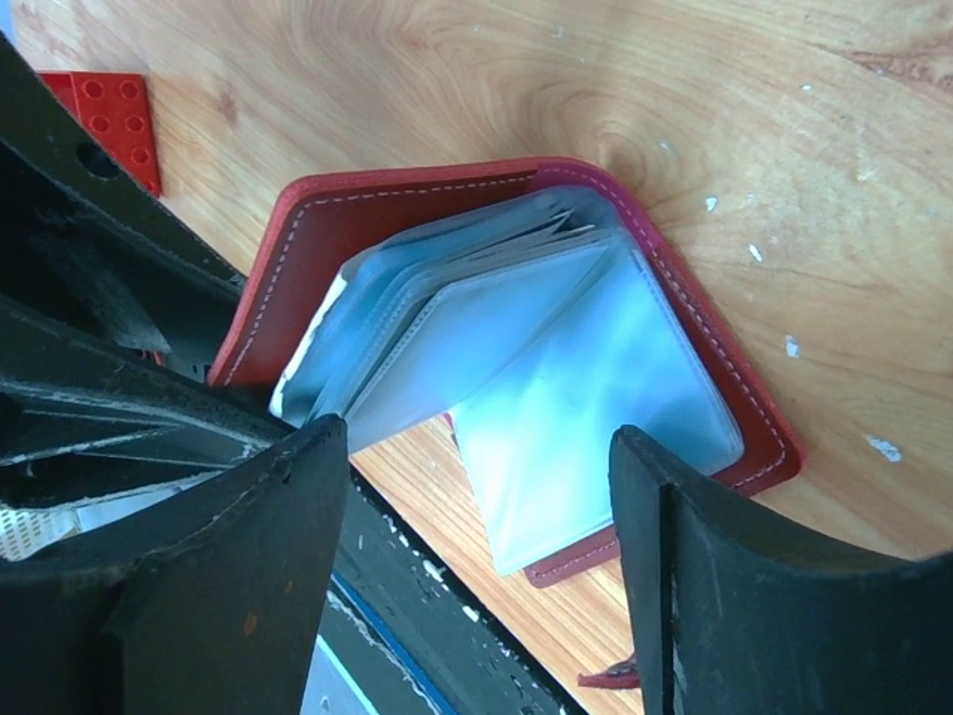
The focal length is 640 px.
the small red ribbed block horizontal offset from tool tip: Left: 0.195 m
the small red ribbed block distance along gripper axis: 0.218 m
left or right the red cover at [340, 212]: Left
